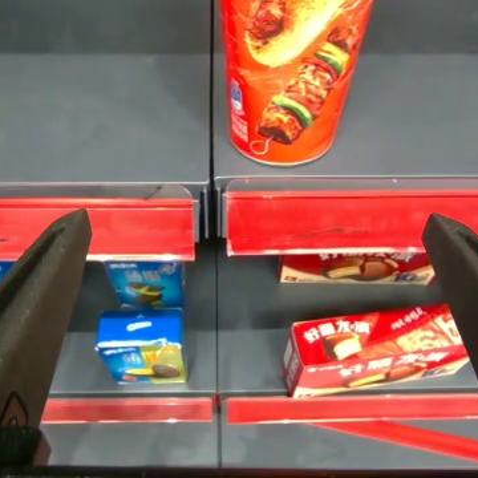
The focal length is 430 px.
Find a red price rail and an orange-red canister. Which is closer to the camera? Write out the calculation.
Red price rail: at (5, 229), depth ≈ 25.5 cm
Orange-red canister: at (291, 80), depth ≈ 21.5 cm
Comparison: 21.5 < 25.5
Closer: orange-red canister
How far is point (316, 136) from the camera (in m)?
0.244
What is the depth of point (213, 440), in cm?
69.6
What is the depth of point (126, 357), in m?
0.491
